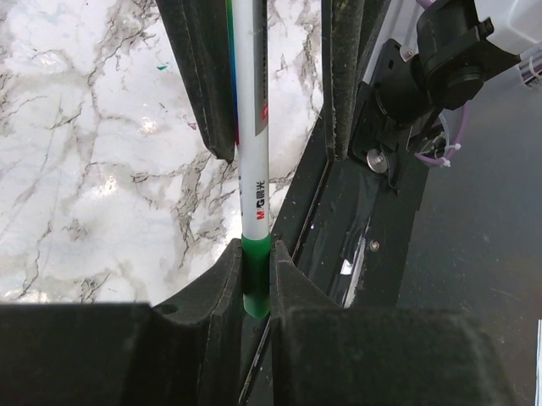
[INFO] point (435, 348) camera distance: 3.1 cm
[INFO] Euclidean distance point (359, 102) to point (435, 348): 39.6 cm
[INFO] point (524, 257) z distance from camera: 46.1 cm
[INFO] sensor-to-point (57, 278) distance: 23.1 cm
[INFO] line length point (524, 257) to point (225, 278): 51.9 cm
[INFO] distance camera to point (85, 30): 28.0 cm
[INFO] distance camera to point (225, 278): 9.9 cm
